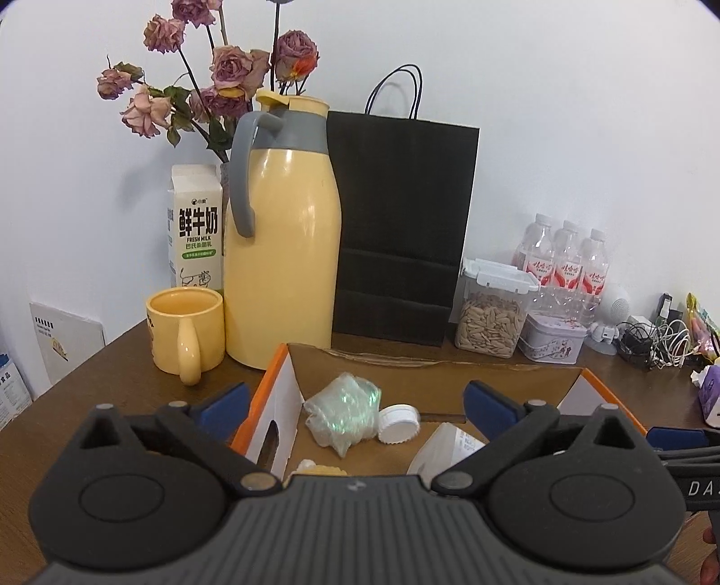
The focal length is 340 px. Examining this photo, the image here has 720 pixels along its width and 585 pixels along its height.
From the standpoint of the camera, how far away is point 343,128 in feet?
1.43

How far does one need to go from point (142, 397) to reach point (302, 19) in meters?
0.65

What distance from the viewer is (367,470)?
255 mm

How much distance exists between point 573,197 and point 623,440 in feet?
1.97

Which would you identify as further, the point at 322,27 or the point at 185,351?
the point at 322,27

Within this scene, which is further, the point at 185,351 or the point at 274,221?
the point at 274,221

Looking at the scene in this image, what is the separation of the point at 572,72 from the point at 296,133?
1.794ft

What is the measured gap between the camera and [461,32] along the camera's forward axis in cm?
43.6

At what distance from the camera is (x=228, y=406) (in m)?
0.12

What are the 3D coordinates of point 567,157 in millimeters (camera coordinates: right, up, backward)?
(385, 263, -491)

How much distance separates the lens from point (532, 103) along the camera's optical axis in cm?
46.8

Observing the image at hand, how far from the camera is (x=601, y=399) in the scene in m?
0.27

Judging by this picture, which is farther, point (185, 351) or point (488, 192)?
point (488, 192)

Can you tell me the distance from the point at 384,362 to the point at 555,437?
0.767 ft

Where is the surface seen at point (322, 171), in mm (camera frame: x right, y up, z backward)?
(-39, 141, -348)

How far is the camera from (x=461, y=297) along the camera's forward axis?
1.690ft

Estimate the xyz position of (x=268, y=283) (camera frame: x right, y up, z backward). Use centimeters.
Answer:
(-9.4, 1.8, -34.7)

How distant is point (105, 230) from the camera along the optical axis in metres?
0.62

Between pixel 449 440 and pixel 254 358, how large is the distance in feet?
0.88

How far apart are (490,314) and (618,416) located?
40.8 centimetres

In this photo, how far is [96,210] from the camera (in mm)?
605

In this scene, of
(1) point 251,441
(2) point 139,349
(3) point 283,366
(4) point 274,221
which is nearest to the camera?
(1) point 251,441

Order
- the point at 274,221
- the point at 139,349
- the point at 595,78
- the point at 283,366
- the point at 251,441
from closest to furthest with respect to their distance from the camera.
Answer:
the point at 251,441 < the point at 283,366 < the point at 274,221 < the point at 139,349 < the point at 595,78
